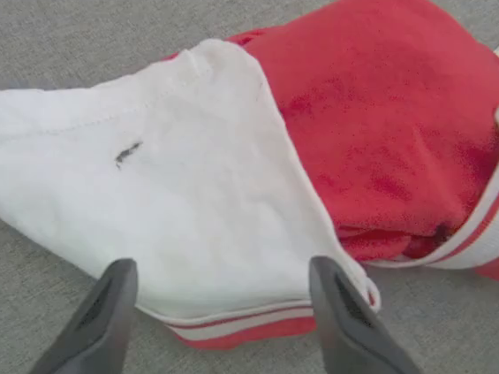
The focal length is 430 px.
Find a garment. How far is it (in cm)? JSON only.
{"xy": [475, 173], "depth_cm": 13.5}
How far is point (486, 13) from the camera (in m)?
0.239
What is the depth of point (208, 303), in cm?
14.0
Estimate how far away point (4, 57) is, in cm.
19.4
